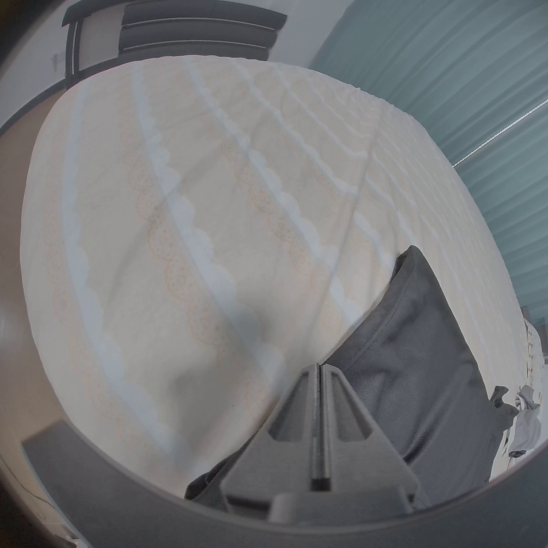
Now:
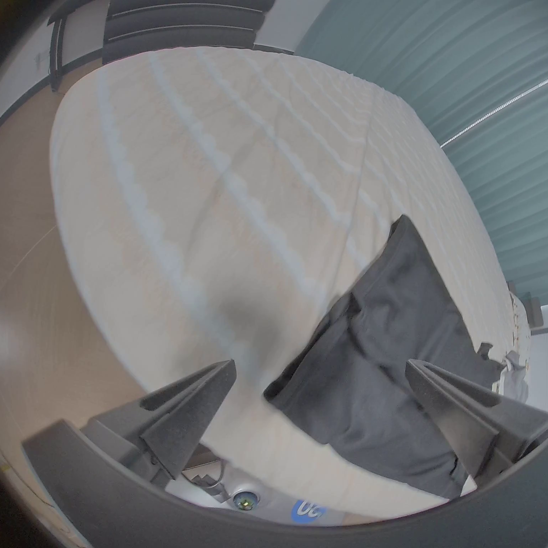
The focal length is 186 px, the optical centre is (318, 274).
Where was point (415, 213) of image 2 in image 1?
[426, 242]
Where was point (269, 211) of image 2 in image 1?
[218, 247]
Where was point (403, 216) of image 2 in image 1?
[412, 247]
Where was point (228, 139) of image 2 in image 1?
[185, 154]
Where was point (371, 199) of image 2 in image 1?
[371, 226]
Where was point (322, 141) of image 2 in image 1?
[312, 154]
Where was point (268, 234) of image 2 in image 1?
[211, 281]
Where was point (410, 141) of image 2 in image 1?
[421, 159]
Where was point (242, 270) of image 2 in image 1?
[170, 332]
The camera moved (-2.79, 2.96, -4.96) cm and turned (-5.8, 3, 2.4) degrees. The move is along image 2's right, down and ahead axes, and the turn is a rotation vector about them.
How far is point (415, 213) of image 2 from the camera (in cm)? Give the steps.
Same point in image 1: (426, 242)
Lens distortion: too large to triangulate
Depth by eye ≈ 30.9 cm
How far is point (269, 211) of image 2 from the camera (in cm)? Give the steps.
Same point in image 1: (218, 247)
Lens distortion: too large to triangulate
Depth by eye ≈ 15.4 cm
